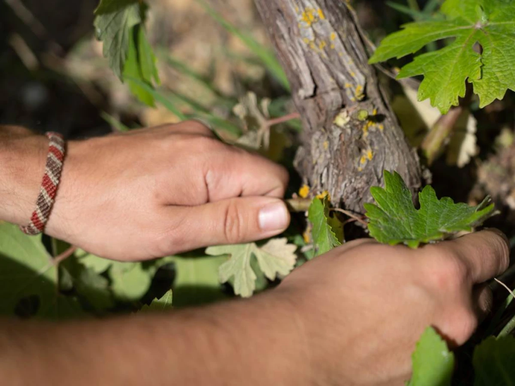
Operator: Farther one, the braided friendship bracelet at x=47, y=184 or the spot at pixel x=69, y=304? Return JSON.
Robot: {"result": "spot at pixel x=69, y=304"}
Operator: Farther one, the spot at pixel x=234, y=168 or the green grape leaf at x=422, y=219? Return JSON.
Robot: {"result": "spot at pixel x=234, y=168"}
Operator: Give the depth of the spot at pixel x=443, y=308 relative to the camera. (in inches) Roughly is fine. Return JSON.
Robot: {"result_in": 14}
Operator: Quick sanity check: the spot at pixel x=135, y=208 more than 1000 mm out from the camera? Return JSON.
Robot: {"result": false}
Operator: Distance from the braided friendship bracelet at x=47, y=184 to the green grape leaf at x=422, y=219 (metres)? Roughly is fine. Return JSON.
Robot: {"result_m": 0.22}
